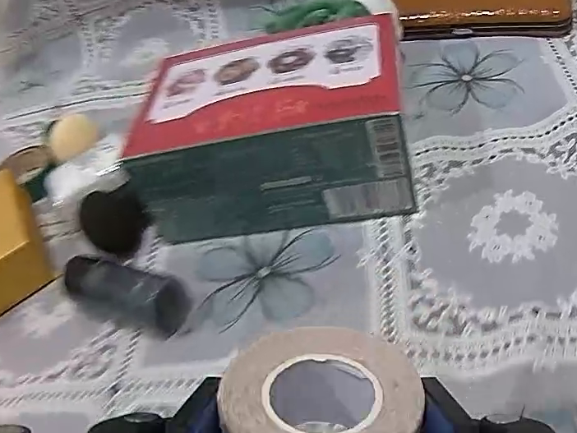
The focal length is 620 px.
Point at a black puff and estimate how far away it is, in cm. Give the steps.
Position in the image: (112, 218)
Edges: (93, 190), (136, 252)
Span in the image = √((136 - 93)² + (252 - 190)²) = 75 px
Real span ≈ 4.1 cm
Depth = focal length · real span / span in the image = 620 · 4.1 / 75 = 33.9 cm
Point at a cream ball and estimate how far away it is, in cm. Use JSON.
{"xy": [70, 133], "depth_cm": 37.6}
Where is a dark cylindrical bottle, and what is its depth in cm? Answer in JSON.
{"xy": [122, 283], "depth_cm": 27.5}
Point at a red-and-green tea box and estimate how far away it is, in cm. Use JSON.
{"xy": [276, 144], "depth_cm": 26.9}
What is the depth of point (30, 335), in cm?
29.9
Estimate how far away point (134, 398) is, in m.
0.25
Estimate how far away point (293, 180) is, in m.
0.28
